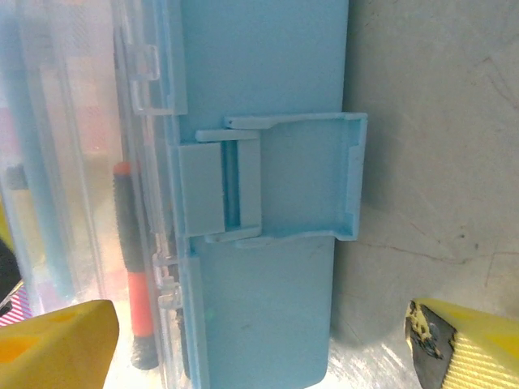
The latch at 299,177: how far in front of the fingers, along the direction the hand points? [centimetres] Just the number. 4.4
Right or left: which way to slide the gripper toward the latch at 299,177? right
